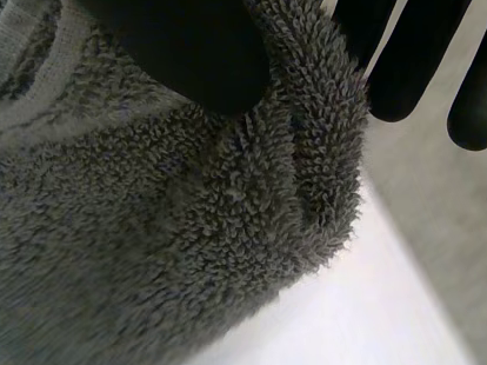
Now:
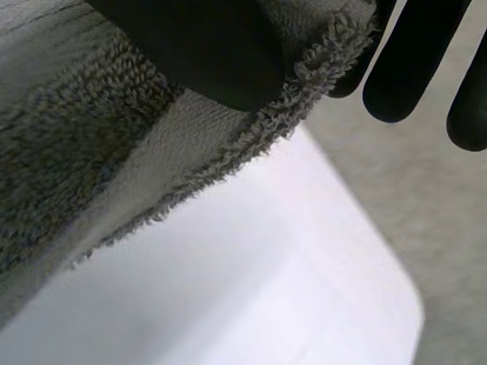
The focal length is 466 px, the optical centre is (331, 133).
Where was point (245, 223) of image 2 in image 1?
[331, 297]
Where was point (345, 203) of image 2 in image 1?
[417, 285]
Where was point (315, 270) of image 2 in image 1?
[386, 346]
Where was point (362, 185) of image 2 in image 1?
[434, 270]
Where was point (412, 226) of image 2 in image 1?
[478, 314]
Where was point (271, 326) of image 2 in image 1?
out of view
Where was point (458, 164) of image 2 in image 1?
out of view
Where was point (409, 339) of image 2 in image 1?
out of view
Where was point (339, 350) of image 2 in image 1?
out of view
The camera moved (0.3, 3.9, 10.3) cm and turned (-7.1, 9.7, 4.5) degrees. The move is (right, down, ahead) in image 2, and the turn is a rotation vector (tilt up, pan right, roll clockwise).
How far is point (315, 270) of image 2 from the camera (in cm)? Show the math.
Match in image 1: (386, 346)
Lens distortion: small
Without the rotation = (386, 346) rotated by (7.1, -9.7, -4.5) degrees = (320, 277)
Disparity in y = 277 - 270 = 7 px, too small to triangulate
Depth: about 49.3 cm
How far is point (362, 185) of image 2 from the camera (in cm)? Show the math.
Match in image 1: (434, 270)
Lens distortion: small
Without the rotation = (434, 270) rotated by (7.1, -9.7, -4.5) degrees = (359, 202)
Disparity in y = 202 - 185 = 17 px
Pixels from centre = 202 - 133 = 69 px
Depth = (focal length * move down - pixels from centre * move ahead) / disparity = (466 * 3.9 - 69 * 10.3) / 17 = (1817.4 - 710.7) / 17 = 1106.7 / 17 = 65.1 cm
